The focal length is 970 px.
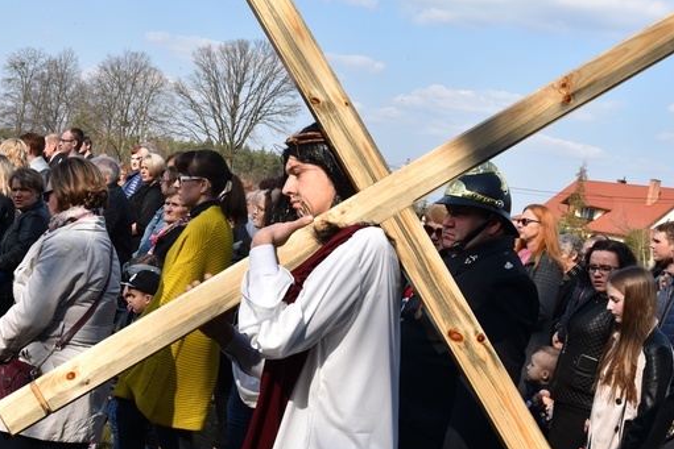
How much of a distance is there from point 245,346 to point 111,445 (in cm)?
483

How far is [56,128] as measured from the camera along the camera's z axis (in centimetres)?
5889

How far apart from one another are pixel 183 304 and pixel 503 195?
190 cm

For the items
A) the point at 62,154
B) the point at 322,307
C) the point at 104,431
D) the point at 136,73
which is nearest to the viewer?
the point at 322,307

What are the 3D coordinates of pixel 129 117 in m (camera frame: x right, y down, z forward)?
(-12.63, -6.52, 58.72)

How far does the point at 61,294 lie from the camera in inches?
181

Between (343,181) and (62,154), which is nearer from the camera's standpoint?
(343,181)

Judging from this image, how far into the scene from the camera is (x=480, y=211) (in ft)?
13.9

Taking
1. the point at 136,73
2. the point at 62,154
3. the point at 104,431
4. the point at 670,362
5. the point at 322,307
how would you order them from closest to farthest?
the point at 322,307 < the point at 670,362 < the point at 104,431 < the point at 62,154 < the point at 136,73

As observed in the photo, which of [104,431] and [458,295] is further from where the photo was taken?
[104,431]

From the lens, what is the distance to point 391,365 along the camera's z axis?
116 inches

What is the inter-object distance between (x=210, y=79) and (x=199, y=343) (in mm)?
52629

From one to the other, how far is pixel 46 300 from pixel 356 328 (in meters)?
2.20

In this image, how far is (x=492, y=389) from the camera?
109 inches

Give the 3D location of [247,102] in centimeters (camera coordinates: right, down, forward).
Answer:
(-521, -712, 5623)

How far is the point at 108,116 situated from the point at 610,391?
5498cm

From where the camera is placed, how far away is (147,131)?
189ft

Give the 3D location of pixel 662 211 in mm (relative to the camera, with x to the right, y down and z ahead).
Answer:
(22049, -914, 67372)

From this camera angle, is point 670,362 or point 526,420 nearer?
point 526,420

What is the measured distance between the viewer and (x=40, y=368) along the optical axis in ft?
15.1

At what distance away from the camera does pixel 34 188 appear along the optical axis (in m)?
7.89

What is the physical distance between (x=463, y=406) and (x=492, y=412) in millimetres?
1218

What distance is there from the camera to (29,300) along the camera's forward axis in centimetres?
452
